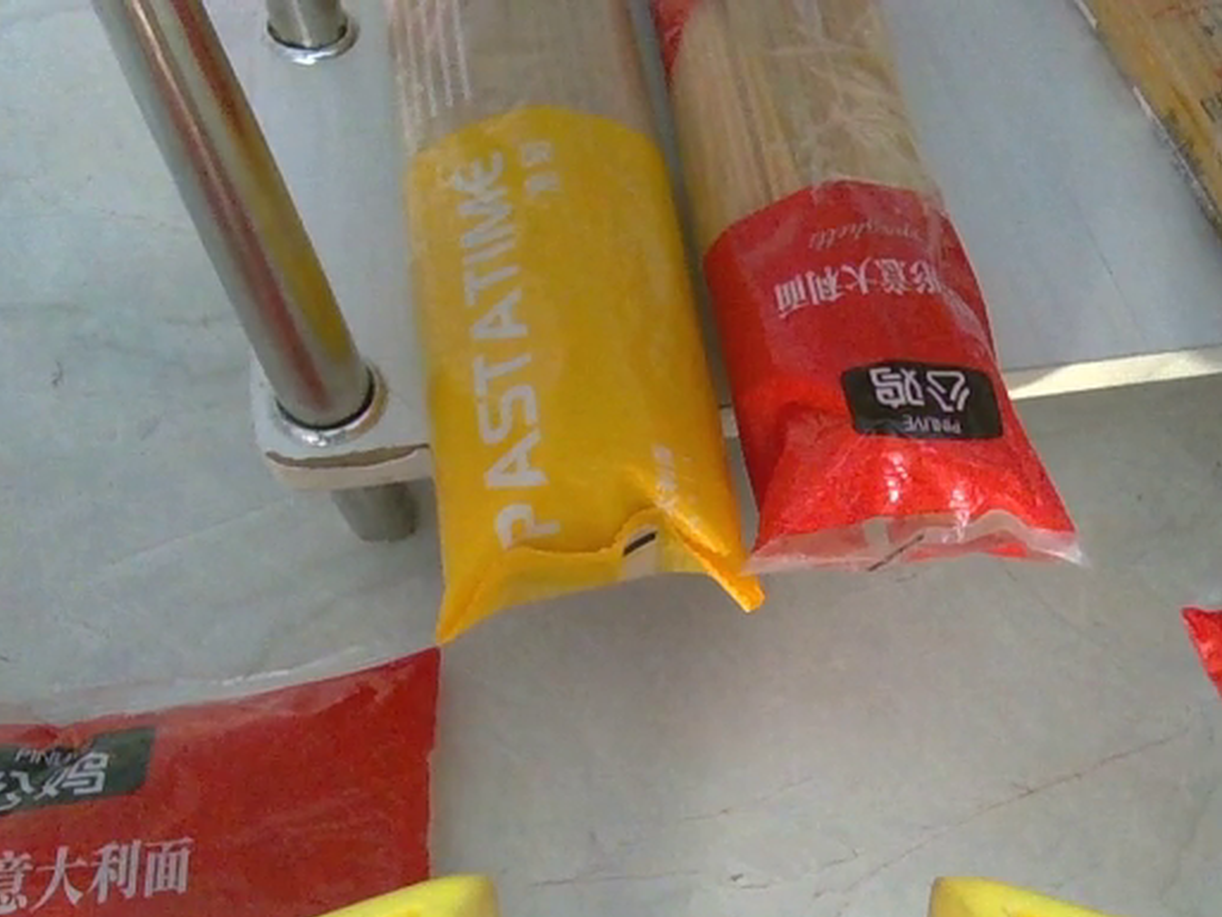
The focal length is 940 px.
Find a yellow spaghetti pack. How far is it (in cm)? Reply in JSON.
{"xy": [575, 429], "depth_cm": 21.6}
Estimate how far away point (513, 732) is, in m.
0.286
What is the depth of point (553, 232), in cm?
24.6
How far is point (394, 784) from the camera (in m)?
0.251
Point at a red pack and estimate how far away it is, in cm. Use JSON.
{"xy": [132, 844], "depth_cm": 22.1}
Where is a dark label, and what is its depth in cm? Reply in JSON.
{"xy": [899, 398], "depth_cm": 22.3}
